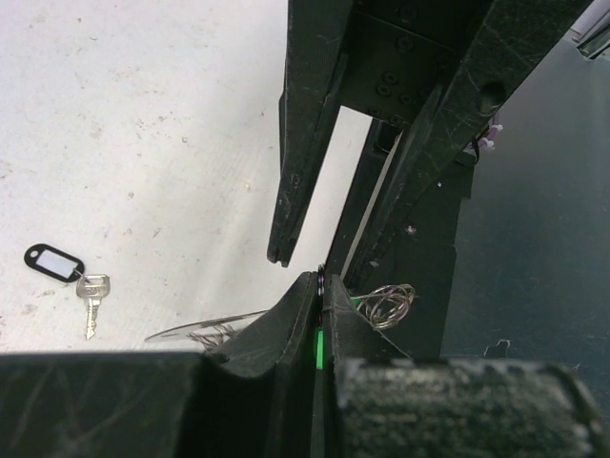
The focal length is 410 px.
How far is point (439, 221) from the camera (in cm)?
45.5
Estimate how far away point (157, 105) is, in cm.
42.4
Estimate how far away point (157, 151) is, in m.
0.41
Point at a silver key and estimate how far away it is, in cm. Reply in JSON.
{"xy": [92, 290], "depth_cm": 34.2}
